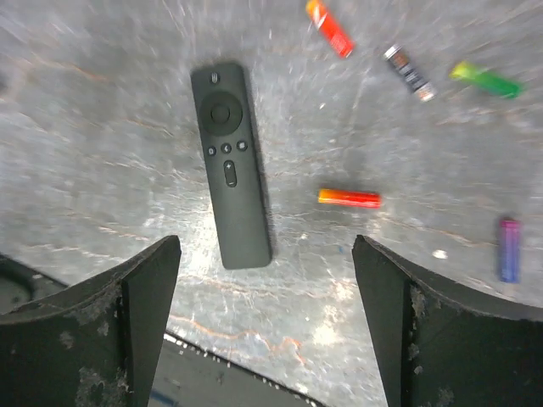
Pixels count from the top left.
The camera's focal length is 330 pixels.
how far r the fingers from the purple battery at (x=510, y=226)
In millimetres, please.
177
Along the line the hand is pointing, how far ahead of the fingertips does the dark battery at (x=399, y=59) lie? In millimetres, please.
127
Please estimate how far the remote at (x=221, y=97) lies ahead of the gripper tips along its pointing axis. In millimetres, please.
125
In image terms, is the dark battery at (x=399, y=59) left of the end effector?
No
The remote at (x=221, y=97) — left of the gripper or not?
Yes
